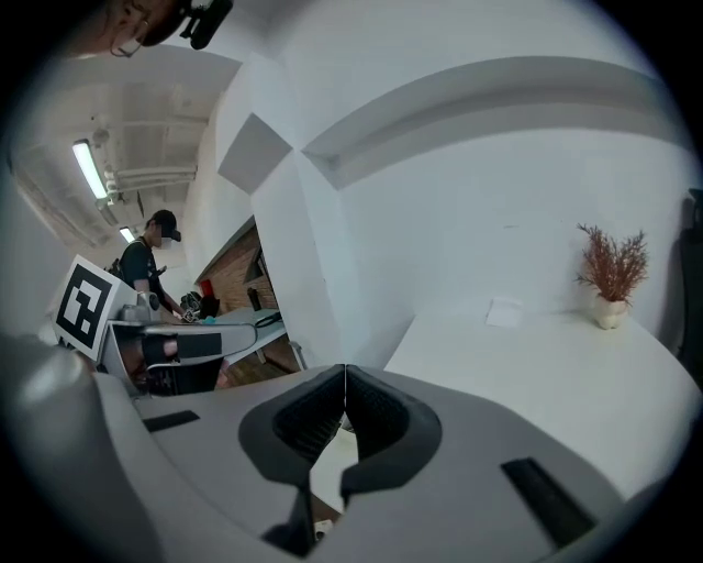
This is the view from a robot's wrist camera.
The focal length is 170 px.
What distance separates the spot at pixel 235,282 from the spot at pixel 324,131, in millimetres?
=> 1816 mm
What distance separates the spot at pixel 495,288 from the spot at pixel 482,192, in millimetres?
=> 297 mm
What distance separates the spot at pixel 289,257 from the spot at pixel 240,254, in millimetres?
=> 1120 mm
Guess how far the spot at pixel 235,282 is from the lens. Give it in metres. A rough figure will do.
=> 1.69 m
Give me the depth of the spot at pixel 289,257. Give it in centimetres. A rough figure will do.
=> 66 cm
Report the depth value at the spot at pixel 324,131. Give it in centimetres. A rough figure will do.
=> 44 cm
